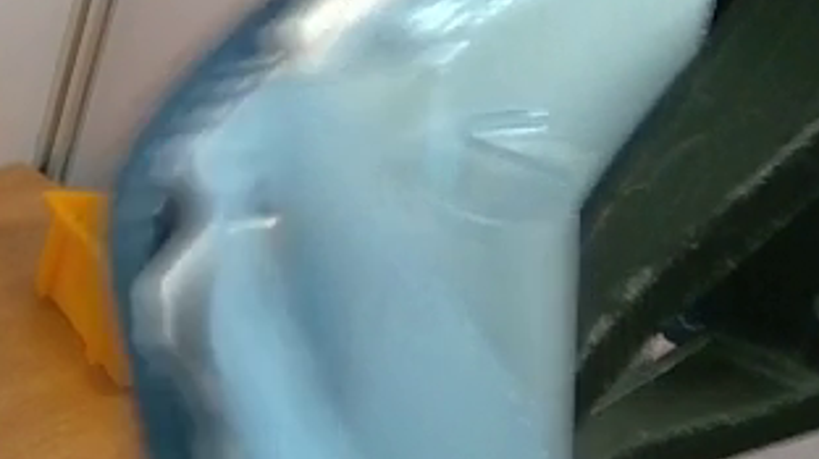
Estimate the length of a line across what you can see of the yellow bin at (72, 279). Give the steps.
Physical span ≈ 13.4 cm
Opposite edges: (65, 191), (86, 357)
Span in pixels = √((86 − 65)² + (357 − 191)²) = 167 px
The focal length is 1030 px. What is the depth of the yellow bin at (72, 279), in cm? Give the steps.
Depth = focal length × physical span ÷ span in pixels = 1030 × 13.4 ÷ 167 = 82.6 cm
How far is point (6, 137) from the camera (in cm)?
96.9
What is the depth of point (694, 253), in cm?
10.4
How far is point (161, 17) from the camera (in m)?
0.938
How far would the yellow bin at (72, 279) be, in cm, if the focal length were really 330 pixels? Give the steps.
Depth = focal length × physical span ÷ span in pixels = 330 × 13.4 ÷ 167 = 26.5 cm
